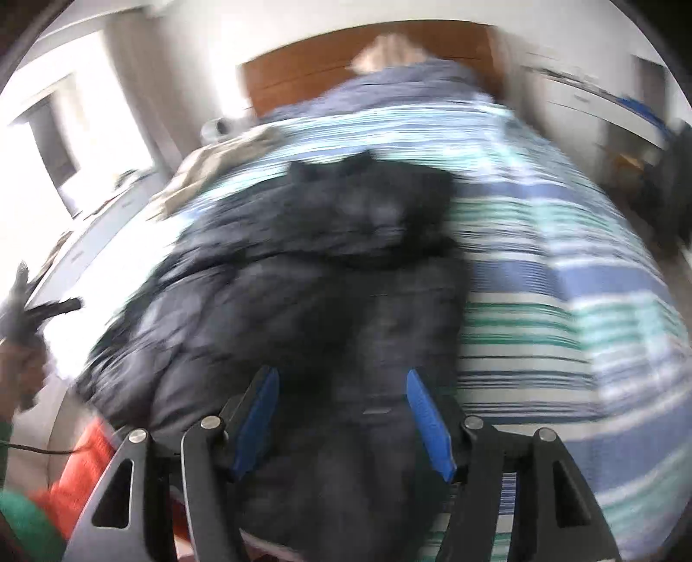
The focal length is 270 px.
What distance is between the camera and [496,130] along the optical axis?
1.893ft

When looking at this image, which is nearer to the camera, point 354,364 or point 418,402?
point 418,402

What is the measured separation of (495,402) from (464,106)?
122.2 cm

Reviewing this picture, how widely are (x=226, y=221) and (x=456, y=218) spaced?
0.332 meters

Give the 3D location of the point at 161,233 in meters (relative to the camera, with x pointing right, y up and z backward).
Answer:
(-0.464, 0.171, -0.562)

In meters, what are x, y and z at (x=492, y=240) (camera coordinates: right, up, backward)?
(0.188, 0.074, -0.288)

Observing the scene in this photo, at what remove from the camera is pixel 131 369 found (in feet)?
0.734

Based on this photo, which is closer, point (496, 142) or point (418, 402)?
point (418, 402)

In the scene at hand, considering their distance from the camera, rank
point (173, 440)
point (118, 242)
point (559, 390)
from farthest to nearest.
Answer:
point (118, 242), point (559, 390), point (173, 440)

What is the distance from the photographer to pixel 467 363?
0.649 ft

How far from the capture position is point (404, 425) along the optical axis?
0.148m

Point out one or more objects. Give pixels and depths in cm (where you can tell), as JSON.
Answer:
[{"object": "jacket", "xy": [311, 276], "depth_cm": 25.5}, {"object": "orange cloth", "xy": [81, 467]}]

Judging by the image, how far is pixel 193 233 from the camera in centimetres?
38.8

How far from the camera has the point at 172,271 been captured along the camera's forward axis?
0.353 m

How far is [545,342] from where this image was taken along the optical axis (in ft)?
0.618

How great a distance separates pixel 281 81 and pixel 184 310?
180.4 cm

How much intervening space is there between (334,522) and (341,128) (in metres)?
1.085

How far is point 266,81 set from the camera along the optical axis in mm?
1318
